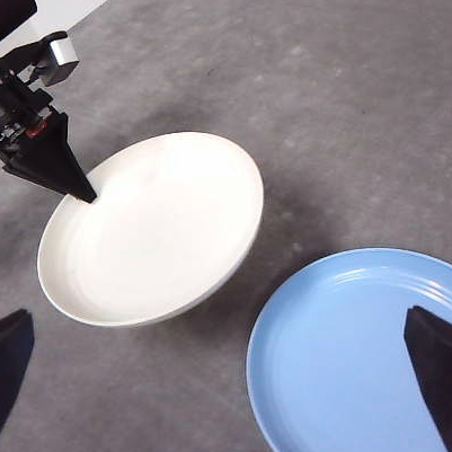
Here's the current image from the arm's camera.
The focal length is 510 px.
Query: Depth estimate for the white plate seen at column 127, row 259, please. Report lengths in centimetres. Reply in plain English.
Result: The depth of the white plate seen at column 127, row 259 is 41.9 cm.
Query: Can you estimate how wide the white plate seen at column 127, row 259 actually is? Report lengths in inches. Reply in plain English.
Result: Measured across, the white plate seen at column 127, row 259 comes to 7.5 in.
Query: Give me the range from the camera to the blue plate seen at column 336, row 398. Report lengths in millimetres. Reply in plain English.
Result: From where the picture was taken, the blue plate seen at column 336, row 398 is about 379 mm away.
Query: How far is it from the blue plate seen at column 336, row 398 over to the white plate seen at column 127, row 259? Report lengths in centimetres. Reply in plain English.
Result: The 3D distance between the blue plate seen at column 336, row 398 and the white plate seen at column 127, row 259 comes to 19.4 cm.
